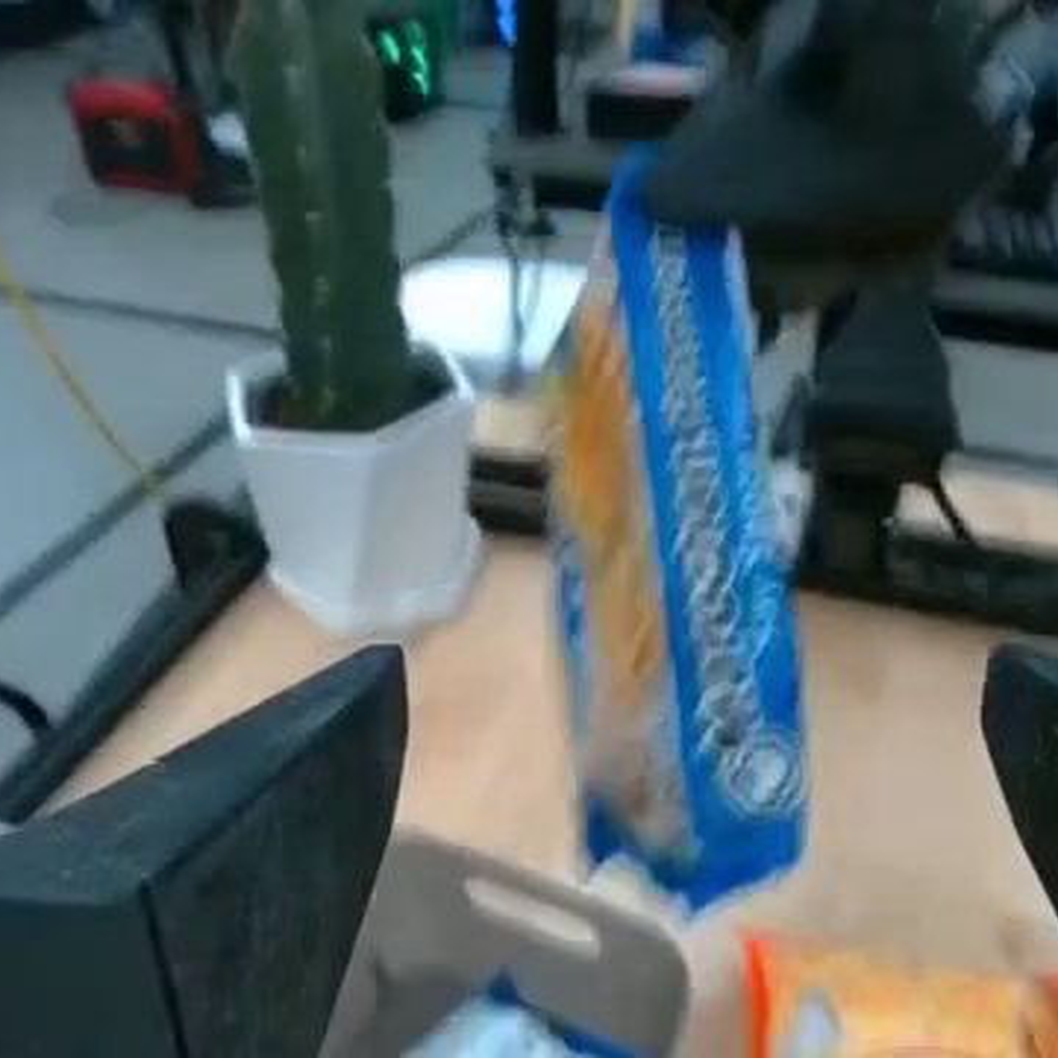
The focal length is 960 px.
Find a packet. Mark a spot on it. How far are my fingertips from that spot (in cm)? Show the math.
Where the fingertips would meet: at (707, 705), depth ≈ 11.0 cm
Packet: at (665, 556), depth ≈ 16.0 cm
Ahead = object depth - fingertip depth = 16.0 - 11.0 = 5.0 cm
Right of the fingertips ≈ -0.2 cm
Down from the fingertips ≈ -1.6 cm
Total distance = sqrt(ahead^2 + right^2 + down^2) = sqrt(5.0^2 + (-0.2)^2 + (-1.6)^2) = 5.3 cm
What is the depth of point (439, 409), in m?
0.514
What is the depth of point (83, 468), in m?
2.289
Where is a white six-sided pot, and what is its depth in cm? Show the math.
Position in the image: (360, 495)
Edges: (252, 497), (466, 488)
Span in pixels = sqrt((466 - 252)^2 + (497 - 488)^2) = 214 px
Physical span ≈ 11.9 cm
Distance from the camera = focal length * physical span / span in pixels = 960 * 11.9 / 214 = 53.4 cm
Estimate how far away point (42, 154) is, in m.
4.325
